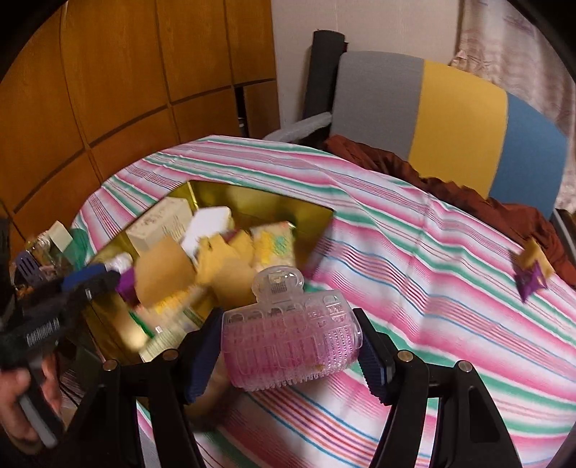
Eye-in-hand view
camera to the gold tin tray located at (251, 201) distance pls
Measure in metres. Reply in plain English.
The distance between the lens and the gold tin tray located at (251, 201) is 0.315 m.
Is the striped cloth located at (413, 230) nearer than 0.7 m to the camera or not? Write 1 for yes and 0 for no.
1
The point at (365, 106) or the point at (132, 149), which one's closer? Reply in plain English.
Measured from the camera, the closer of the point at (132, 149) and the point at (365, 106) is the point at (132, 149).
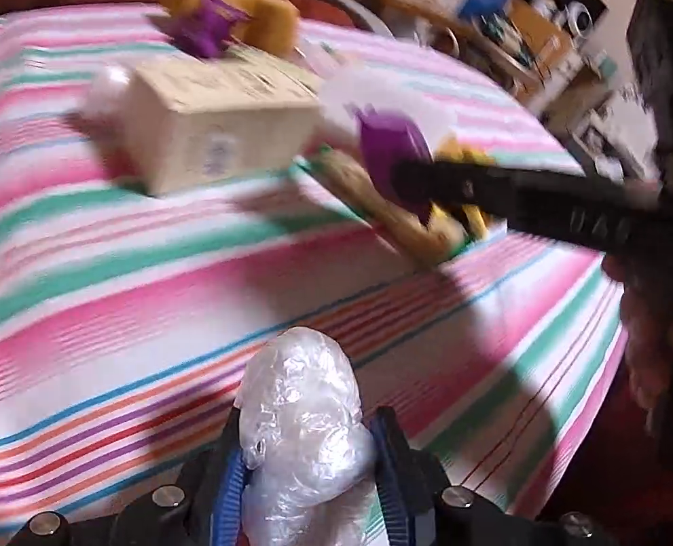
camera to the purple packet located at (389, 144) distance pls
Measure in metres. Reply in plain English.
The distance between the lens and the purple packet located at (389, 144) is 0.184 m.
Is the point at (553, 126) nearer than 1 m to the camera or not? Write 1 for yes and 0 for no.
0
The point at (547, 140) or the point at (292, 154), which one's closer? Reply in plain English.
Measured from the camera, the closer of the point at (292, 154) and the point at (547, 140) is the point at (292, 154).
